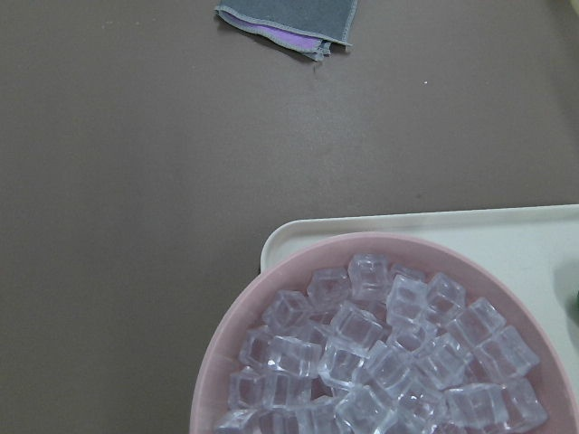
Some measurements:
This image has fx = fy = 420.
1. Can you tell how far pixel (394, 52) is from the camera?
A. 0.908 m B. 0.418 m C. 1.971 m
B
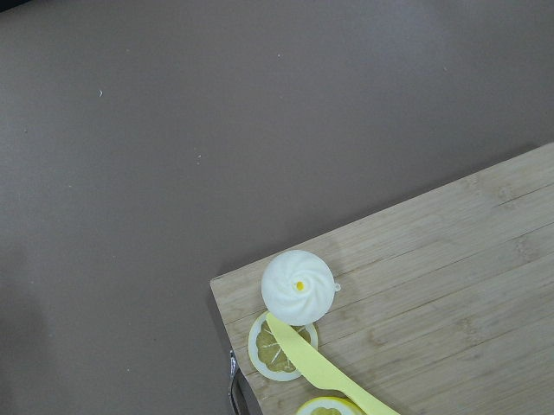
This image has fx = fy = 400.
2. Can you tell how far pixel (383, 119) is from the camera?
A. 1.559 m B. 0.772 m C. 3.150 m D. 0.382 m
D
